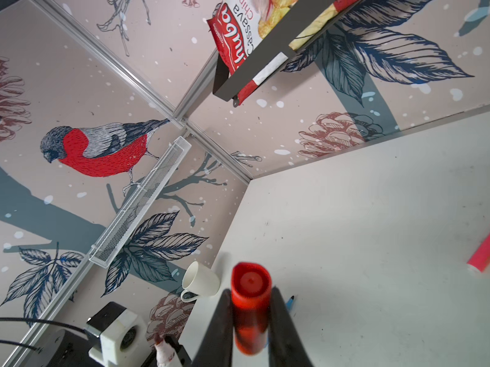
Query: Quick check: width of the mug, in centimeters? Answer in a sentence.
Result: Width-wise, the mug comes in at 11.2 centimetres.
